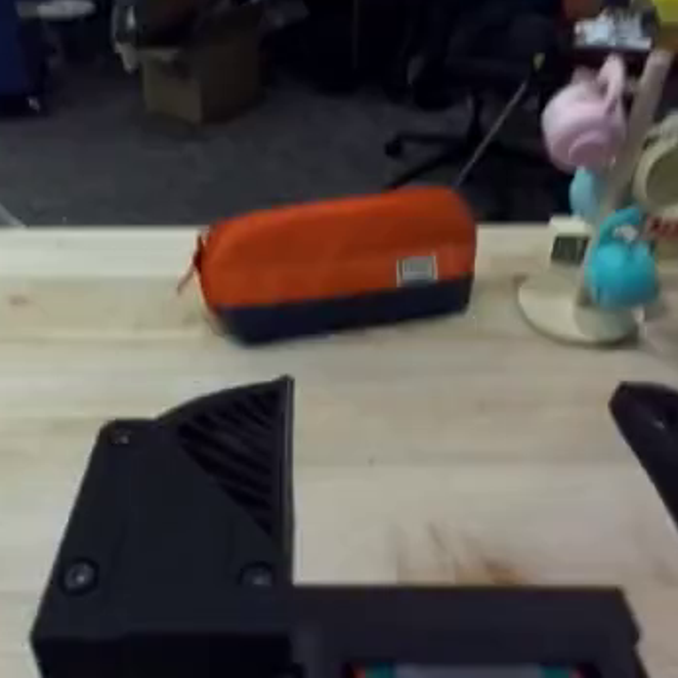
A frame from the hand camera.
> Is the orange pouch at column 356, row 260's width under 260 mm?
Yes.
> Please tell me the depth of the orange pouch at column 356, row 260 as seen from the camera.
57.0 cm.
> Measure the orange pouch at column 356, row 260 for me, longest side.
23.2 cm.
